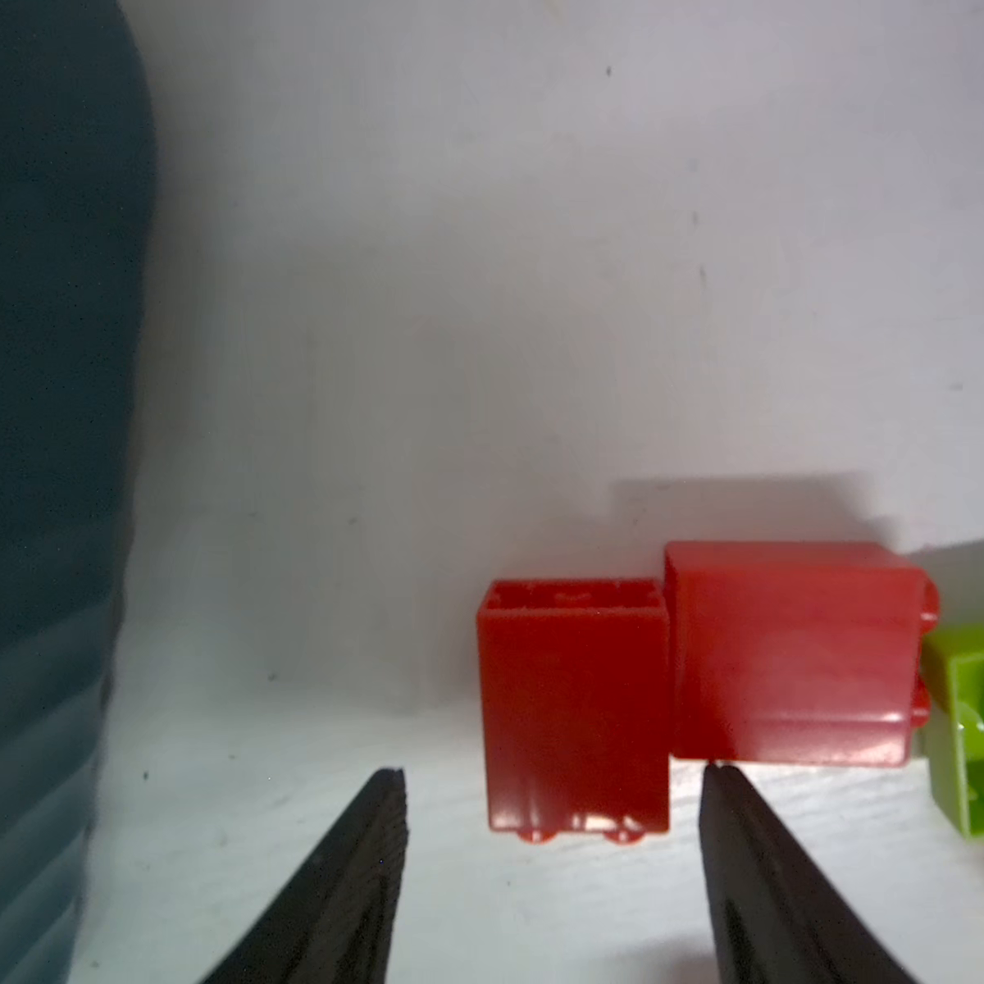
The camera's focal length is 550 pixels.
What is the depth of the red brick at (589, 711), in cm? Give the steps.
True size ~ 3.1 cm
Edge pixels: (482, 714), (669, 709)
Apparent size = sqrt((669 - 482)**2 + (714 - 709)**2) = 187 px
Distance = focal length * true size / apparent size = 550 * 3.1 / 187 = 9.1 cm
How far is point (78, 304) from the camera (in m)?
0.080
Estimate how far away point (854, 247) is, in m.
0.091
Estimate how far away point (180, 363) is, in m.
0.102
